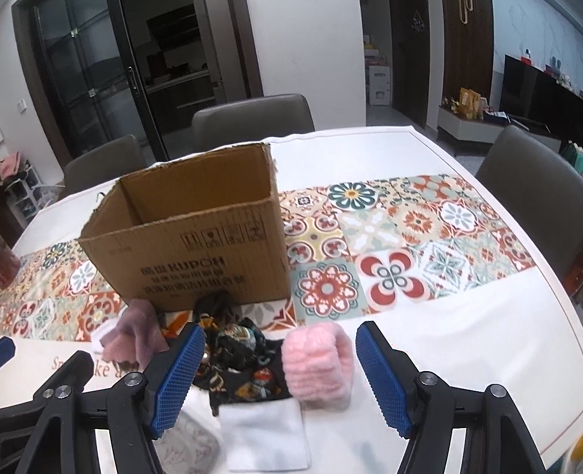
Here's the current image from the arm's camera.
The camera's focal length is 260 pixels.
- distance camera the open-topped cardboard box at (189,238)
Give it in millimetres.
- 247 mm
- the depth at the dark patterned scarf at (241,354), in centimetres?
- 24.2 cm
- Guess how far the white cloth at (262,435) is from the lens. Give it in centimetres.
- 20.9 cm
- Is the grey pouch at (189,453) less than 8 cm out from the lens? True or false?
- False
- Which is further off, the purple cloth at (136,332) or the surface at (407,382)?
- The purple cloth at (136,332)
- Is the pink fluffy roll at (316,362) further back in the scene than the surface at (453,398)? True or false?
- True
